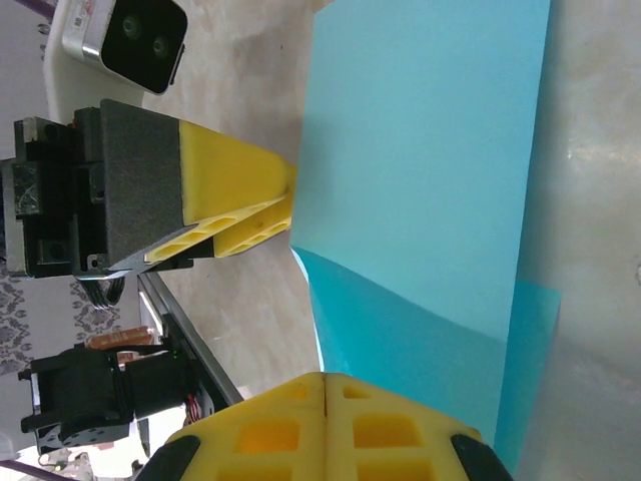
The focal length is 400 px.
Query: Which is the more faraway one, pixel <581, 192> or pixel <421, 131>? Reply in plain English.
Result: Comparing pixel <421, 131> and pixel <581, 192>, the more distant object is pixel <421, 131>.
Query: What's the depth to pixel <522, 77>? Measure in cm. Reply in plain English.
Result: The camera is separated from pixel <522, 77> by 10.9 centimeters.
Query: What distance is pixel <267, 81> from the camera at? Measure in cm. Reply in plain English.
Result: Measured from the camera, pixel <267, 81> is 23.1 centimeters away.
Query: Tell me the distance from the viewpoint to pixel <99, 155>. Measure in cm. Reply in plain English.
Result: Pixel <99, 155> is at a depth of 14.4 centimeters.
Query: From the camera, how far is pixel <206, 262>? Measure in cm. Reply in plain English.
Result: From the viewpoint of this photo, pixel <206, 262> is 36.4 centimeters away.
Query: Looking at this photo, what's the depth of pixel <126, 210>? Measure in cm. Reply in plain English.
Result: The camera sees pixel <126, 210> at a depth of 13.4 centimeters.
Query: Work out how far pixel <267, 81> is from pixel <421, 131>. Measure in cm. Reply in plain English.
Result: In the real scene, pixel <267, 81> and pixel <421, 131> are separated by 13.1 centimeters, point to point.
